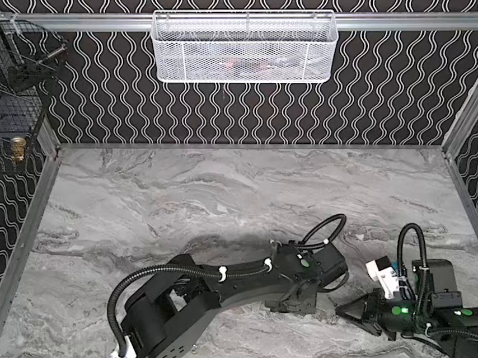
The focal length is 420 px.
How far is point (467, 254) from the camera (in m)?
1.007
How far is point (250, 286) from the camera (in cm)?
58.1
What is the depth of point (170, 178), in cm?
115.3
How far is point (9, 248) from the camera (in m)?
1.038
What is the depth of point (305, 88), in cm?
111.7
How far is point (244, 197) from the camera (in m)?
1.112
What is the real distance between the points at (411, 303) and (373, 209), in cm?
39.3
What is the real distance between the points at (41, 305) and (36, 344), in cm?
8.9
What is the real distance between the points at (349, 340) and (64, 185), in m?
0.818
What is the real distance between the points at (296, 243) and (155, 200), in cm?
41.9
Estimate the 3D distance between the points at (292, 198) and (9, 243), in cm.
72.5
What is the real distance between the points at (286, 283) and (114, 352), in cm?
26.4
